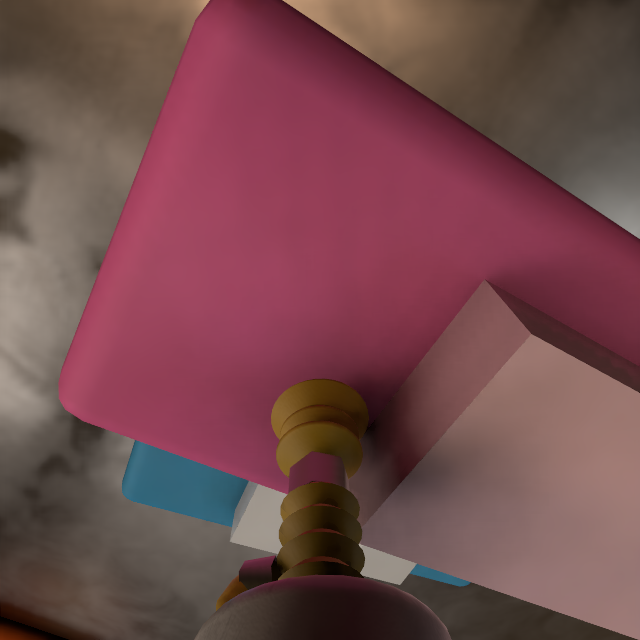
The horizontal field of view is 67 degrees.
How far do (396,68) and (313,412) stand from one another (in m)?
0.175

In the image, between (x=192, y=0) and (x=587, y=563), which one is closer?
(x=587, y=563)

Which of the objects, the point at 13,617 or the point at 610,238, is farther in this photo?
the point at 13,617

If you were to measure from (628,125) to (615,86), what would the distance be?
20mm

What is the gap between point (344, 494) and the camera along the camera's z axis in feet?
0.311

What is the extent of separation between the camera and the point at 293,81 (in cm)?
8.6

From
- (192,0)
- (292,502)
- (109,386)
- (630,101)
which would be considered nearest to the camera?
(292,502)

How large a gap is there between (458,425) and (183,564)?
0.360m

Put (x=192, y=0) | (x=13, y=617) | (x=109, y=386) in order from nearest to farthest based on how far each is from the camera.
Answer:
(x=109, y=386)
(x=192, y=0)
(x=13, y=617)

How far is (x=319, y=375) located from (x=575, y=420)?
0.055 metres

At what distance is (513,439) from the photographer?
3.82 inches

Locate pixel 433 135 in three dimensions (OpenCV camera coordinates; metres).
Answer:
(0.022, -0.035, 0.093)

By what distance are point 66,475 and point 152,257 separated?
0.976 feet

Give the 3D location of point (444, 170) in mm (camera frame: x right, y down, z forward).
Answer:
(24, -29, 95)

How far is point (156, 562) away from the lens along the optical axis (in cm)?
38.0

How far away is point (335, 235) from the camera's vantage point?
0.100 metres

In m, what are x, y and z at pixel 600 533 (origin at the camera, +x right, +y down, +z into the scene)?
(0.065, 0.050, 0.112)

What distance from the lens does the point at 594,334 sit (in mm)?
115

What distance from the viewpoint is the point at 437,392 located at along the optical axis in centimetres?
10.4

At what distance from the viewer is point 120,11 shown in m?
0.206

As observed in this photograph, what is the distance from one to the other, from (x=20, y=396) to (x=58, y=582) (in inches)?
7.40

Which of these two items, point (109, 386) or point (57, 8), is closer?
point (109, 386)

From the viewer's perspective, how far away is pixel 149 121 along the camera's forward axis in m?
0.227
